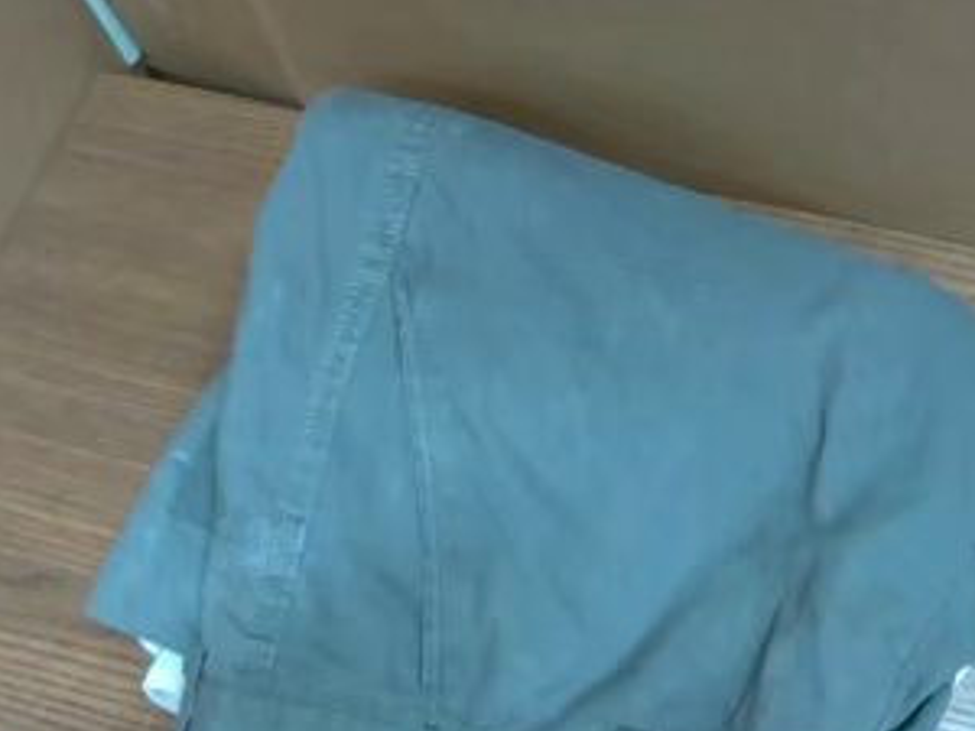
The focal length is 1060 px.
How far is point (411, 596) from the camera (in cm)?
35.1
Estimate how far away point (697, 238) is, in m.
0.366
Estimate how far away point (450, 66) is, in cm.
45.8
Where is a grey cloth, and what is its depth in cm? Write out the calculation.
Position in the image: (583, 472)
Endpoints: (206, 396), (938, 717)
Size in the image = √((938 - 206)² + (717 - 396)²) = 799 px
Actual size ≈ 27.0 cm
Distance = focal length × actual size / size in the image = 1060 × 27.0 / 799 = 35.8 cm
